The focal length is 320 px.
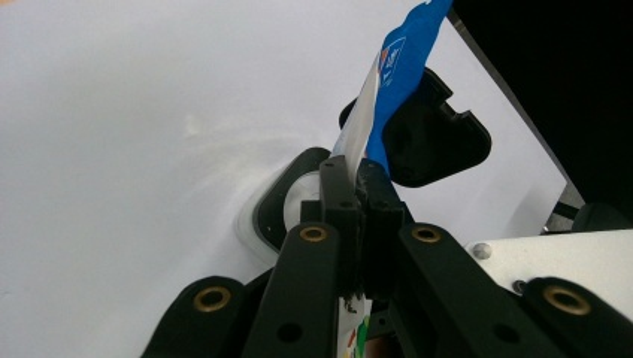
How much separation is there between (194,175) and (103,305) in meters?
0.109

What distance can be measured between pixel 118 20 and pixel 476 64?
41.9 centimetres

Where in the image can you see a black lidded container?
(299, 202)

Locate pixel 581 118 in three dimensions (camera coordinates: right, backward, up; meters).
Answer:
(0.636, -0.764, 0.142)

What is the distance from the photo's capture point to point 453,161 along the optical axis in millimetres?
185

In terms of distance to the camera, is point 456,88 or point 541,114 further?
point 541,114

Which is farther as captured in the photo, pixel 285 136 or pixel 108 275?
pixel 285 136

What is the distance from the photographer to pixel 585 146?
78.2 centimetres

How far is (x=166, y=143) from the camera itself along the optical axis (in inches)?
10.11

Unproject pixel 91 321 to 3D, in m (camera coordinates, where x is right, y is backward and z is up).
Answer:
(-0.149, -0.213, -0.096)

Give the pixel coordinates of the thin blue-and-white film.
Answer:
(388, 82)

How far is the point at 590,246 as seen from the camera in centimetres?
11.0

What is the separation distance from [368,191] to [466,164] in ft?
0.378

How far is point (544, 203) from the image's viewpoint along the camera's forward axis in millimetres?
437

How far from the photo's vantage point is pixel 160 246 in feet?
0.787

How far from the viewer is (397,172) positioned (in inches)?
8.20

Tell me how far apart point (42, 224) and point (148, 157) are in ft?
0.260

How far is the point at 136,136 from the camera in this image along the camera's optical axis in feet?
0.816

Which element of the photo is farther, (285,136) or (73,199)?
(285,136)
